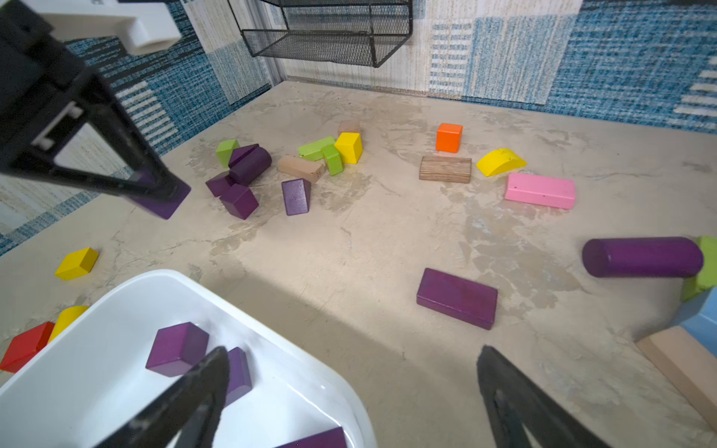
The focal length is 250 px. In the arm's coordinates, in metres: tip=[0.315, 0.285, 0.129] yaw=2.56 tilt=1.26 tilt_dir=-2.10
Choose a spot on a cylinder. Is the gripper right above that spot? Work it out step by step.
Cylinder: at (642, 257)
Going straight down, the gripper lands at: (381, 426)
Offset right in the picture ≈ 0.207 m
Offset up in the picture ≈ 0.089 m
Picture right, in the arm's axes = (cos(yaw), sin(yaw)) = (cos(2.56), sin(2.56)) = (-0.836, 0.549)
Picture up, in the arm's axes = (-sin(yaw), cos(yaw)) = (-0.549, -0.836)
Move = offset right × picture right + offset up × picture up = 0.207 × (-0.836, 0.549) + 0.089 × (-0.549, -0.836) = (-0.222, 0.039) m
Target = tip + move = (0.315, 0.285) + (-0.222, 0.039) = (0.093, 0.324) m
Distance to move = √((-0.222)² + 0.039²) = 0.225 m
Lined up (within 0.02 m)? 0.225 ≥ 0.02, so no
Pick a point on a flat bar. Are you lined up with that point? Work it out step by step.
Flat bar: at (456, 297)
Going straight down, the gripper lands at: (381, 426)
Offset right in the picture ≈ 0.068 m
Offset up in the picture ≈ 0.076 m
Picture right, in the arm's axes = (cos(yaw), sin(yaw)) = (cos(2.56), sin(2.56)) = (-0.836, 0.549)
Picture up, in the arm's axes = (-sin(yaw), cos(yaw)) = (-0.549, -0.836)
Move = offset right × picture right + offset up × picture up = 0.068 × (-0.836, 0.549) + 0.076 × (-0.549, -0.836) = (-0.099, -0.026) m
Target = tip + move = (0.315, 0.285) + (-0.099, -0.026) = (0.216, 0.259) m
Distance to move = √((-0.099)² + (-0.026)²) = 0.102 m
Lined up (within 0.02 m)? 0.102 ≥ 0.02, so no
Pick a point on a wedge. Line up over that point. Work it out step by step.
Wedge: at (296, 196)
Going straight down, the gripper lands at: (381, 426)
Offset right in the picture ≈ -0.092 m
Offset up in the picture ≈ 0.216 m
Picture right, in the arm's axes = (cos(yaw), sin(yaw)) = (cos(2.56), sin(2.56)) = (-0.836, 0.549)
Picture up, in the arm's axes = (-sin(yaw), cos(yaw)) = (-0.549, -0.836)
Move = offset right × picture right + offset up × picture up = -0.092 × (-0.836, 0.549) + 0.216 × (-0.549, -0.836) = (-0.042, -0.231) m
Target = tip + move = (0.315, 0.285) + (-0.042, -0.231) = (0.273, 0.054) m
Distance to move = √((-0.042)² + (-0.231)²) = 0.235 m
Lined up to begin with (within 0.02 m)? 0.235 ≥ 0.02, so no
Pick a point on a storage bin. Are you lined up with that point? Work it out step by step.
Storage bin: at (96, 369)
Going straight down, the gripper lands at: (381, 426)
Offset right in the picture ≈ -0.224 m
Offset up in the picture ≈ 0.032 m
Picture right, in the arm's axes = (cos(yaw), sin(yaw)) = (cos(2.56), sin(2.56)) = (-0.836, 0.549)
Picture up, in the arm's axes = (-sin(yaw), cos(yaw)) = (-0.549, -0.836)
Move = offset right × picture right + offset up × picture up = -0.224 × (-0.836, 0.549) + 0.032 × (-0.549, -0.836) = (0.170, -0.150) m
Target = tip + move = (0.315, 0.285) + (0.170, -0.150) = (0.485, 0.135) m
Distance to move = √(0.170² + (-0.150)²) = 0.227 m
Lined up (within 0.02 m)? 0.227 ≥ 0.02, so no
